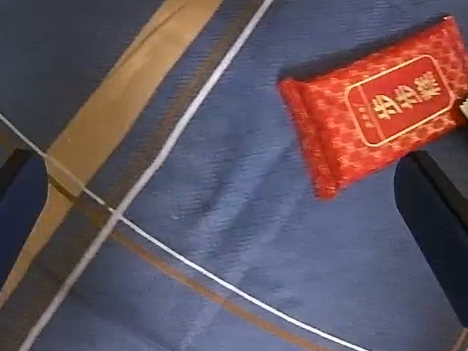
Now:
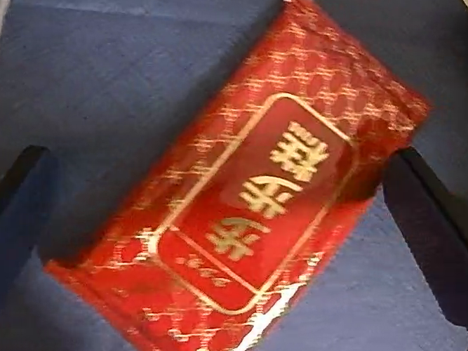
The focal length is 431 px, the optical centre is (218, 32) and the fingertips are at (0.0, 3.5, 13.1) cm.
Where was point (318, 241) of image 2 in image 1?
[419, 132]
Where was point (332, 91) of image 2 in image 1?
[452, 67]
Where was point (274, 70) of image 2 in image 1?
[429, 44]
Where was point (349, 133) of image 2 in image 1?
[452, 90]
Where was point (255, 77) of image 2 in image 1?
[419, 42]
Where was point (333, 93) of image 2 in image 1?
[452, 68]
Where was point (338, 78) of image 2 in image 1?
[456, 63]
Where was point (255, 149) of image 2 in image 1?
[408, 72]
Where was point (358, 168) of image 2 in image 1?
[449, 108]
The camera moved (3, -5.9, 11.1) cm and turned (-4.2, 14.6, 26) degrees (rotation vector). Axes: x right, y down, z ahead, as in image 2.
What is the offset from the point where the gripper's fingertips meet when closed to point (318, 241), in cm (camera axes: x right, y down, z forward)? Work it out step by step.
Match in image 1: (419, 132)
Lens distortion: too large to triangulate
Depth by eye ~ 10.5 cm
Right of the camera ~ 2.7 cm
Down from the camera ~ 5.7 cm
From the fingertips = (right, down, depth) - fingertips = (2.7, 5.7, 10.5) - (0.0, 3.5, 13.1) = (2.7, 2.2, -2.6) cm
If I closed now, would that point be between the fingertips? maybe
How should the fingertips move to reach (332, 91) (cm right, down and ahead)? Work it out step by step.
Match in image 1: (452, 67)
Lens distortion: too large to triangulate
Depth by eye ~ 12.3 cm
Right of the camera = (x - centre x) * depth / focal length = (332 - 218) * 12.3 / 431 = 3.3 cm
Down from the camera = (y - centre y) * depth / focal length = (91 - 32) * 12.3 / 431 = 1.7 cm
From the fingertips = (right, down, depth) - fingertips = (3.3, 1.7, 12.3) - (0.0, 3.5, 13.1) = (3.3, -1.8, -0.8) cm
If I closed now, would that point be between the fingertips? no
